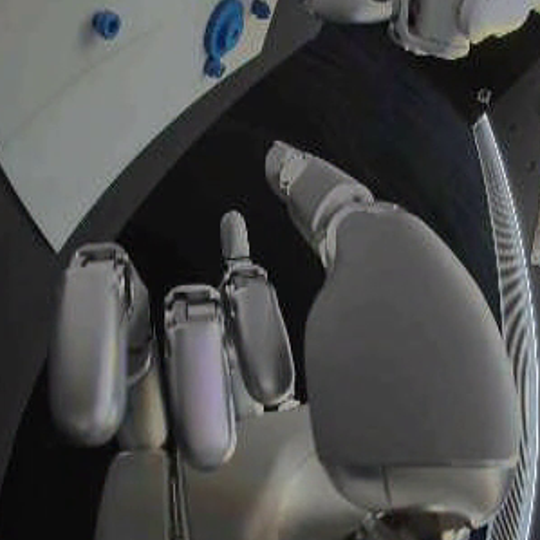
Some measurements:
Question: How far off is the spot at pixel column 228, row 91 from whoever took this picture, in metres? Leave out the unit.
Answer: 0.375

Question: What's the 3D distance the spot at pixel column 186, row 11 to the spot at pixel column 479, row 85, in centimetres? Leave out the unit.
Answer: 316.5

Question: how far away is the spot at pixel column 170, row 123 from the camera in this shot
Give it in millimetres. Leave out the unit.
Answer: 274

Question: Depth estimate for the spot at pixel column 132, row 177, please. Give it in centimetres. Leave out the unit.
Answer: 26.1

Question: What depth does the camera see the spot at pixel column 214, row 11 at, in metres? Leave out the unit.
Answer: 0.201

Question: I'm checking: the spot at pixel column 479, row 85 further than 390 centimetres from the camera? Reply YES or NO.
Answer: NO

